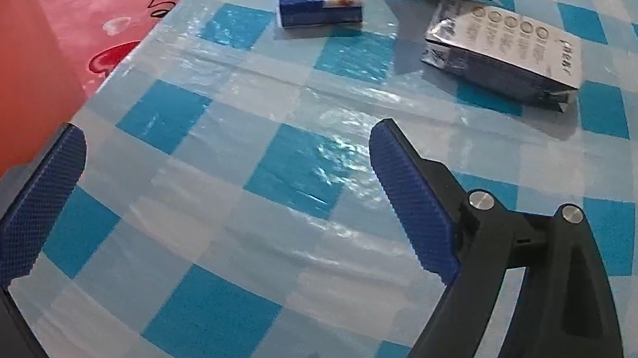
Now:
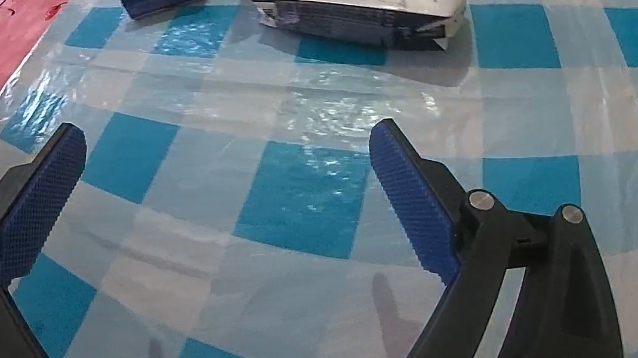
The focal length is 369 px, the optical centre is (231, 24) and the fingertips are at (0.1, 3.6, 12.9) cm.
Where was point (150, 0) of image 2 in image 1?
[310, 14]
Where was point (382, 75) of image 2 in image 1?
[520, 125]
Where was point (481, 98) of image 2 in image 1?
[582, 153]
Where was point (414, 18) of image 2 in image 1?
[554, 84]
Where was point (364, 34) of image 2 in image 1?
[515, 90]
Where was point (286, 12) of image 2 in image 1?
[455, 58]
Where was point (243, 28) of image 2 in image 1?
[406, 62]
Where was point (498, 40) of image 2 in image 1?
[593, 110]
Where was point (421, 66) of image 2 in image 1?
[546, 121]
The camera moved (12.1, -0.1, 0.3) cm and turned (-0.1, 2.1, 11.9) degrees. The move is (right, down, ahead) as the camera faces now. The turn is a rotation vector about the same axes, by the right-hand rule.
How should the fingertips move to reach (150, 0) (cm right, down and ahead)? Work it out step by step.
In image 1: (310, 14)
Lens distortion: small
Corrected for the turn = (310, 14) rotated by (0.1, -2.1, -11.9) degrees = (292, -1)
Parallax in x = 292 − 150 = 142 px
Pixels from centre = 292 − 231 = 61 px
Depth = (focal length × move right − pixels from centre × move ahead) / parallax = (369 × 12.1 − 61 × 0.3) / 142 = (4464.9 − 18.3) / 142 = 4446.6 / 142 = 31.3 cm
Right of the camera = (x − centre x) × depth / focal length = (150 − 231) × 31.3 / 369 = -6.9 cm
Down from the camera = (y − centre y) × depth / focal length = (0 − 24) × 31.3 / 369 = -2.0 cm
Offset = (right, down, depth) − fingertips = (-6.9, -2.0, 31.3) − (0.1, 3.6, 12.9) = (-7.0, -5.6, 18.4) cm
Would closing now pinch that exact spot? no
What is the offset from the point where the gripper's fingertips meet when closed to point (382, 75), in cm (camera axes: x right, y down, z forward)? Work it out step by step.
In image 1: (520, 125)
Lens distortion: too large to triangulate
Estimated depth ≈ 19.6 cm
Right of the camera ≈ 8.6 cm
Down from the camera ≈ 2.9 cm
Offset = (right, down, depth) − fingertips = (8.6, 2.9, 19.6) − (0.1, 3.6, 12.9) = (8.5, -0.7, 6.7) cm
Would closing now pinch that exact spot? no
